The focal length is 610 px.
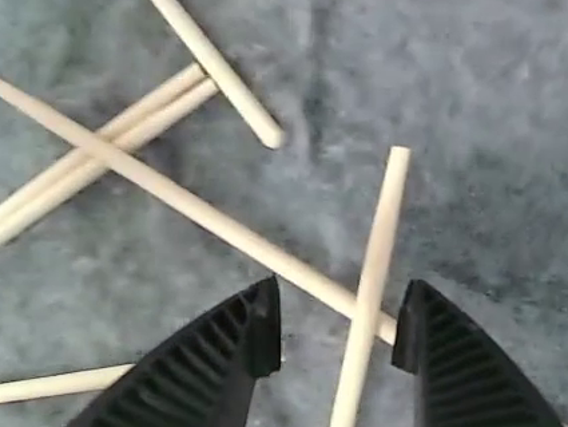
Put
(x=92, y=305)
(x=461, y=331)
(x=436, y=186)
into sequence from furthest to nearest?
(x=92, y=305) → (x=436, y=186) → (x=461, y=331)

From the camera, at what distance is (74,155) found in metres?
0.19

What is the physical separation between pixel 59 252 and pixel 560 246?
148mm

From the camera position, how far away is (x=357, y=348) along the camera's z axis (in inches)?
6.13

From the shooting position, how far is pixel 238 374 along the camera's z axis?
0.368 feet

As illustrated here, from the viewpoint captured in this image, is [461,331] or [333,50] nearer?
[461,331]

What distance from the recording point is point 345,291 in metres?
0.16

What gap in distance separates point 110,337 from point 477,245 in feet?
0.38

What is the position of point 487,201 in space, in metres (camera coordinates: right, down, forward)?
(0.049, -0.003, 0.146)

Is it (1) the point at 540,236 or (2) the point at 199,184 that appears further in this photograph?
(2) the point at 199,184

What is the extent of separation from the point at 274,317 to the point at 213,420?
1.40 inches

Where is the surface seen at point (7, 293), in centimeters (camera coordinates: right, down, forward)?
(-9.2, 2.7, 20.7)

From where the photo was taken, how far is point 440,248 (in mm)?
151

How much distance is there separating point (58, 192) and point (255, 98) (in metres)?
0.07

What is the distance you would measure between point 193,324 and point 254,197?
0.196ft

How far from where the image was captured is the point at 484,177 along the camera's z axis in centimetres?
14.6

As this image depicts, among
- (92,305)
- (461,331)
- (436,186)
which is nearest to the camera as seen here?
(461,331)

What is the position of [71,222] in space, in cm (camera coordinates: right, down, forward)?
(-6.7, 0.3, 19.6)

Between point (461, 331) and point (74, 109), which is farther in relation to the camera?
point (74, 109)

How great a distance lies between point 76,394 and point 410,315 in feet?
0.40

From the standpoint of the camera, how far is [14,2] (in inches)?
7.96

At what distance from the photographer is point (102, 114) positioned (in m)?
0.19

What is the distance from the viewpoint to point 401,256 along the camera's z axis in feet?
0.51
